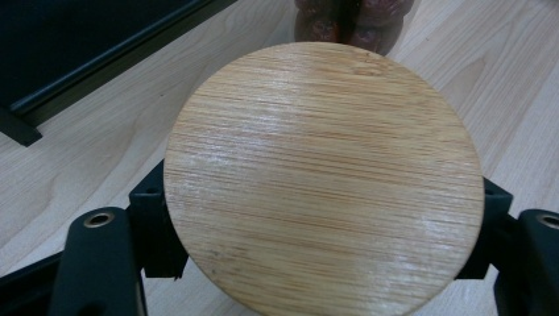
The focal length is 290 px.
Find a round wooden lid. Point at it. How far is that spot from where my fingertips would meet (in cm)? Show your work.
Where the fingertips would meet: at (305, 163), depth ≈ 11.2 cm
Round wooden lid: at (323, 178), depth ≈ 6.1 cm
Ahead = object depth − fingertip depth = 6.1 − 11.2 = -5.1 cm
Right of the fingertips ≈ 0.0 cm
Down from the fingertips ≈ 0.2 cm
Straight-line distance = √(ahead² + right² + down²) = √((-5.1)² + 0.0² + 0.2²) = 5.1 cm
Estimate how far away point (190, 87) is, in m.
0.189
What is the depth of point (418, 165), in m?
0.063
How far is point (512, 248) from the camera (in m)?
0.069
